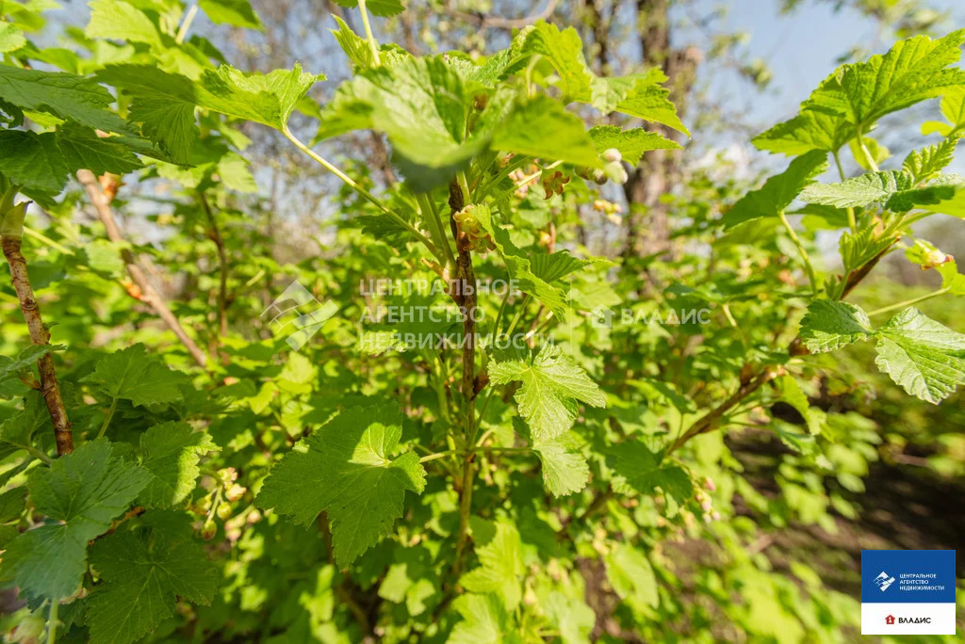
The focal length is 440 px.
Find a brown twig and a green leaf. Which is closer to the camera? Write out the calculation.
Brown twig: pixel (466, 362), depth ≈ 22.9 cm
Green leaf: pixel (595, 86), depth ≈ 18.4 cm
Compare the depths: 18.4 < 22.9
Closer: green leaf
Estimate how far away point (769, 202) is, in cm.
30.4
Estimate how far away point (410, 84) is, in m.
0.164
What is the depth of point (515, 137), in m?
0.152
